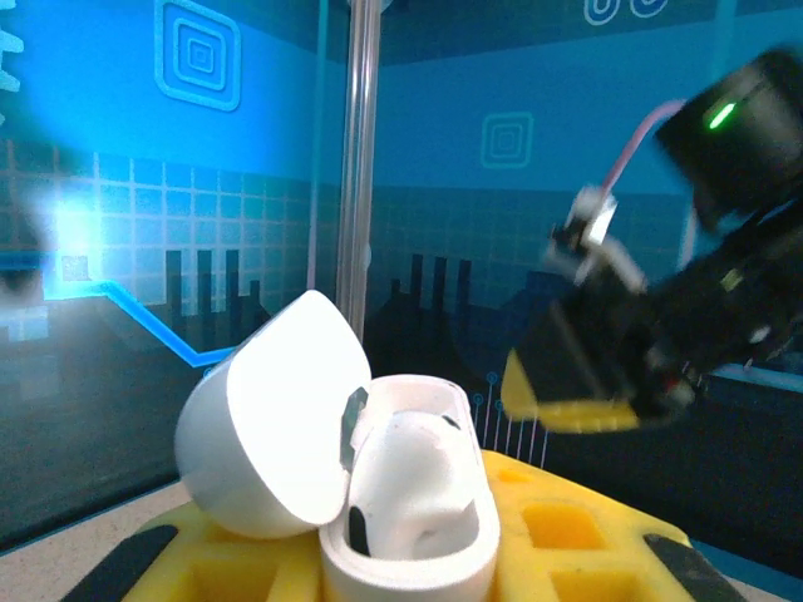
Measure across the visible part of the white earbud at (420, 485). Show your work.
Physical span ~ 1.6 cm
Edges: (350, 485), (476, 485)
Span in pixels = 476 - 350 = 126 px
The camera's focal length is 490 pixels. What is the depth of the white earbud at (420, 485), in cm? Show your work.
Depth = focal length * physical span / span in pixels = 490 * 1.6 / 126 = 6.2 cm
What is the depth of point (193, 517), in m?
0.066
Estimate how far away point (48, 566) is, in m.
0.465
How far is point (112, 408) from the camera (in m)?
0.570
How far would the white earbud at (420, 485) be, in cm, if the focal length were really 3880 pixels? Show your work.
Depth = focal length * physical span / span in pixels = 3880 * 1.6 / 126 = 49.3 cm
